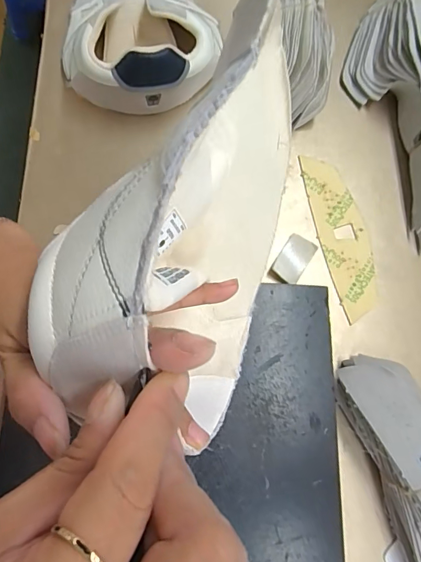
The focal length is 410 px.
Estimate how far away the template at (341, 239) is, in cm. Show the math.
Edge pixels: (306, 156), (361, 317)
True span ≈ 18.7 cm
Apparent span = sqrt((361 - 306)^2 + (317 - 156)^2) = 170 px
Distance = focal length * true span / apparent span = 410 * 18.7 / 170 = 45.1 cm
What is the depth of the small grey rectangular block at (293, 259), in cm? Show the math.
Edge pixels: (306, 239), (279, 281)
True span ≈ 5.3 cm
Apparent span = sqrt((306 - 279)^2 + (281 - 239)^2) = 50 px
Distance = focal length * true span / apparent span = 410 * 5.3 / 50 = 43.5 cm
